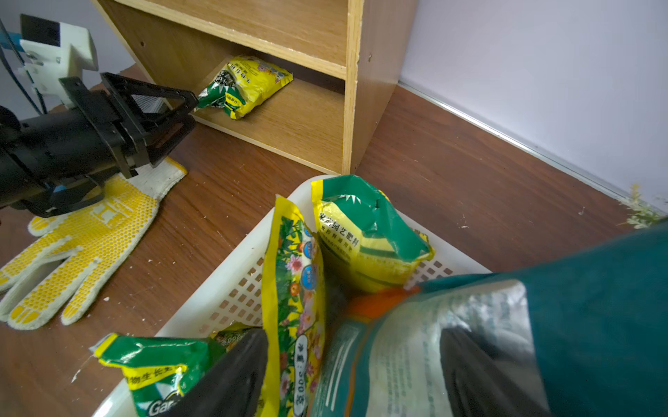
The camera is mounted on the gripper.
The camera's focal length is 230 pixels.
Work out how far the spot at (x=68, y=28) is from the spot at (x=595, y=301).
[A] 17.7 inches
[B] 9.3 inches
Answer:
A
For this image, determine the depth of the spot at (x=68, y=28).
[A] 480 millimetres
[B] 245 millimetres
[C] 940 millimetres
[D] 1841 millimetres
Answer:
B
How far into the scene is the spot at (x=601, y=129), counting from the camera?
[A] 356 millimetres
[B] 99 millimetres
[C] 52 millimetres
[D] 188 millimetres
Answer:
A
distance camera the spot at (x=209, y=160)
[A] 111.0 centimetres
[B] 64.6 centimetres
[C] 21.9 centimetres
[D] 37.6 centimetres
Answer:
D
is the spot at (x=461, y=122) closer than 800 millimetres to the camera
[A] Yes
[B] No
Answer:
A
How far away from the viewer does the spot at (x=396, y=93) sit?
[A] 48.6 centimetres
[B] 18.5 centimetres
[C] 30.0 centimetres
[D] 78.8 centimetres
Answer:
A
